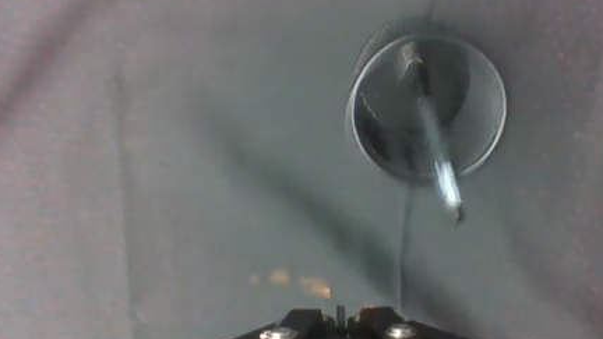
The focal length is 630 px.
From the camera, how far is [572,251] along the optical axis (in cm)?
43.2

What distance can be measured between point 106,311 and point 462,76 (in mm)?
303

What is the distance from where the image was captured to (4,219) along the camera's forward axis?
0.47 metres

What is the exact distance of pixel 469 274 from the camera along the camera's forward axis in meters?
0.44

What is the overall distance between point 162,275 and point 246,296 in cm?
6.2

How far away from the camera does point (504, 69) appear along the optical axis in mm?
417

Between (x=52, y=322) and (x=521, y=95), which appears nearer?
(x=521, y=95)

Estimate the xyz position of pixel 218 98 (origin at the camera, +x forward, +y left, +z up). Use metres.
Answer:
(0.440, 0.057, 0.049)

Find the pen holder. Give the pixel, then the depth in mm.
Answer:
(383, 136), 431 mm

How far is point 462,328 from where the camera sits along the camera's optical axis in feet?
1.47

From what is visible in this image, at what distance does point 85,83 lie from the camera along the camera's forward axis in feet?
1.46

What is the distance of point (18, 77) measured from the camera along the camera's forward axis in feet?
1.47

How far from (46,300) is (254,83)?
218 mm

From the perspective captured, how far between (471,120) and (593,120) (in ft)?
0.28

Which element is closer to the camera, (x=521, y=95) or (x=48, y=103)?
(x=521, y=95)

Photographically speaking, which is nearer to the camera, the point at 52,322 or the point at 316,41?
the point at 316,41

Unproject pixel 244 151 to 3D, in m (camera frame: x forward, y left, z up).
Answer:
(0.444, 0.039, 0.013)

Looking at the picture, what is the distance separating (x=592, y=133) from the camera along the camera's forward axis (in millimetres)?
418
